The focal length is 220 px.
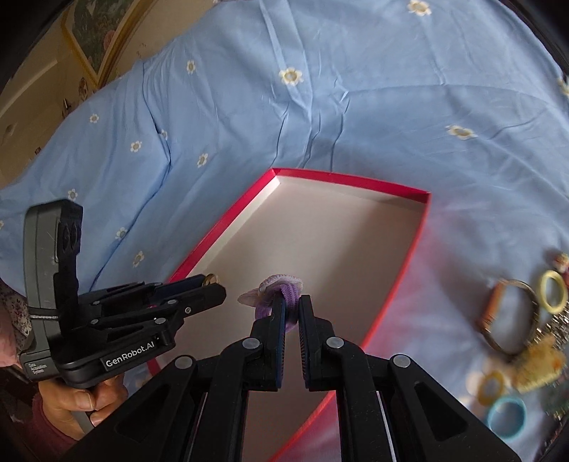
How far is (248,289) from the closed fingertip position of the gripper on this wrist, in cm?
9.5

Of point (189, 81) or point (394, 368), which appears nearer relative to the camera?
point (394, 368)

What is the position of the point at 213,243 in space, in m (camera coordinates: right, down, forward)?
(-0.094, -0.001, 0.261)

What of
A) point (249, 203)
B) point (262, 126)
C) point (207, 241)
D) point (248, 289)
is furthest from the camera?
point (262, 126)

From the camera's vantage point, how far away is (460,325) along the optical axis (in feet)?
0.370

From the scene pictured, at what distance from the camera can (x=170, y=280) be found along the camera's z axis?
23.2cm

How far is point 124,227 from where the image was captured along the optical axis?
0.546 m

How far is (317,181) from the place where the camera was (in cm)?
25.7

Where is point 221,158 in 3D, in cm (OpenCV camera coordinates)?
(-16.6, -20.9, 48.8)

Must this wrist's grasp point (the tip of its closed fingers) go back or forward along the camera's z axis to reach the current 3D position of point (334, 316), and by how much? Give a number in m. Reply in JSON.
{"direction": "forward", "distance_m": 0.034}

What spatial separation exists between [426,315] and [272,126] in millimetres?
434

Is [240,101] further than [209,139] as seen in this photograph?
No

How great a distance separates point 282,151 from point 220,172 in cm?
15.5

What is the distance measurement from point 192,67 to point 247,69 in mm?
209

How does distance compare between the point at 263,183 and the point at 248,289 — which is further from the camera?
the point at 263,183

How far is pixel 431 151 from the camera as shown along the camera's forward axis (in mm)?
212

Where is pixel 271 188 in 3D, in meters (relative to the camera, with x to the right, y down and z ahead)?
(-0.024, -0.077, 0.300)

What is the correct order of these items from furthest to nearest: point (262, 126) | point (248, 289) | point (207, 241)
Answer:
point (262, 126) > point (207, 241) > point (248, 289)

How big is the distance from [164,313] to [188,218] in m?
0.309

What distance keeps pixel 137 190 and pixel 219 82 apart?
43.5 centimetres

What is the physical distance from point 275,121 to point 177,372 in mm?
462

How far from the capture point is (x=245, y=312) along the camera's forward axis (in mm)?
199

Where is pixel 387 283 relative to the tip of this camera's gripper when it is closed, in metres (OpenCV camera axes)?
(0.077, -0.005, 0.031)

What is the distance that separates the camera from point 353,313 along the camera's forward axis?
0.158 metres

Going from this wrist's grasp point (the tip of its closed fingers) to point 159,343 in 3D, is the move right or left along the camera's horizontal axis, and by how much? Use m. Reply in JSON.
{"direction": "left", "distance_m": 0.072}

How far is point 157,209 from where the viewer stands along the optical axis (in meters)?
0.525

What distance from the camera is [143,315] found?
0.109 meters
